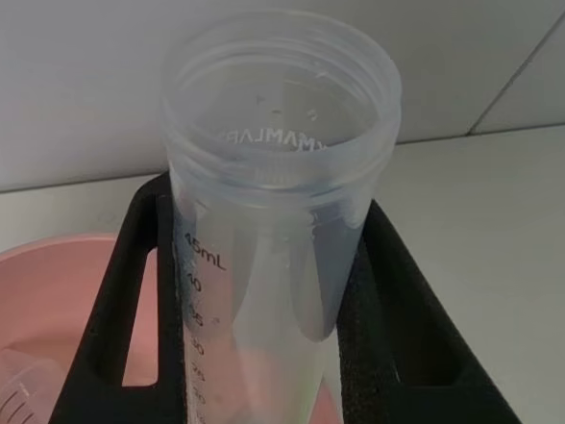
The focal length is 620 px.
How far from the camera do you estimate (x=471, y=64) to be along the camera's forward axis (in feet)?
0.97

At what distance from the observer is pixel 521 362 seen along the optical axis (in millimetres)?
305

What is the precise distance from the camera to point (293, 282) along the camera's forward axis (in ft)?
0.33

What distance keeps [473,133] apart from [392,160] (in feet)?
0.17

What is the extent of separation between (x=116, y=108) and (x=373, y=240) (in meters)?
0.17

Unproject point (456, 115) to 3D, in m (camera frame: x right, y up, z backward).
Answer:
(0.089, 0.050, -0.336)

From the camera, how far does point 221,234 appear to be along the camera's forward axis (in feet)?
0.31

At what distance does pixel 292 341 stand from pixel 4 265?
0.429 feet

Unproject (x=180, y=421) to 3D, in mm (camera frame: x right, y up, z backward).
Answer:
(-12, -25, -74)

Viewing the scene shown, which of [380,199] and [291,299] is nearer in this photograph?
[291,299]

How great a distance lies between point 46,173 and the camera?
0.919ft

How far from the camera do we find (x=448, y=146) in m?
0.35

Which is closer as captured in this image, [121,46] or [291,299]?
[291,299]

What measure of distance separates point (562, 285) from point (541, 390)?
5.7 centimetres

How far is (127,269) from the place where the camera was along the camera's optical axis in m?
0.10

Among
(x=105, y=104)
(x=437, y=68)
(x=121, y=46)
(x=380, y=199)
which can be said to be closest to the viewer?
(x=121, y=46)

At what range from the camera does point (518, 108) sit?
0.35 meters

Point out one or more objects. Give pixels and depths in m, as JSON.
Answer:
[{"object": "tube", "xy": [273, 260], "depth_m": 0.096}]
